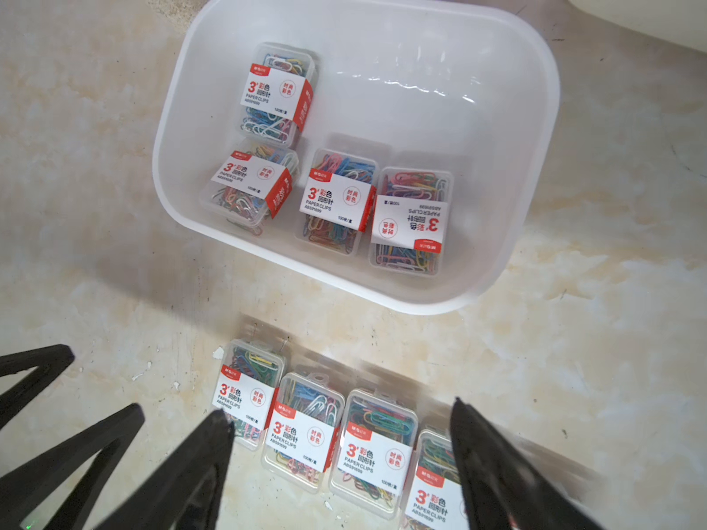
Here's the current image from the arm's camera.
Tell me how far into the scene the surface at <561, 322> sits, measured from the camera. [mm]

212 mm.

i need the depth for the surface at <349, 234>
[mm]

219 mm.

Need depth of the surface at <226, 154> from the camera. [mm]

252 mm.

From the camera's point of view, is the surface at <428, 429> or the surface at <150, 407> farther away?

The surface at <150, 407>.

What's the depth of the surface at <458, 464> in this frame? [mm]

96 mm.

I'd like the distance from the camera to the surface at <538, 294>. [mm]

215 mm.

